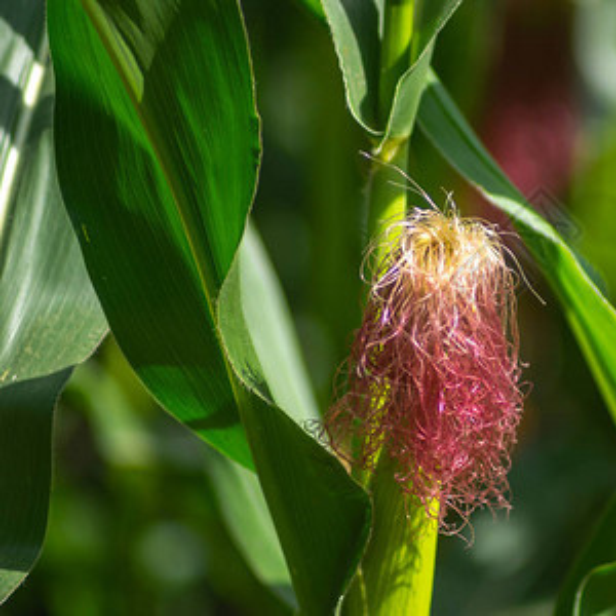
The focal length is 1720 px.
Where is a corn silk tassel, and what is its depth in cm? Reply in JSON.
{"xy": [436, 366], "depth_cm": 54.6}
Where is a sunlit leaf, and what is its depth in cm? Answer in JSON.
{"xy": [571, 288], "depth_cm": 59.4}
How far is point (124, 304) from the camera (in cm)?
55.9
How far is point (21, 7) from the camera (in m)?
0.636
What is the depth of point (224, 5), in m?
0.502
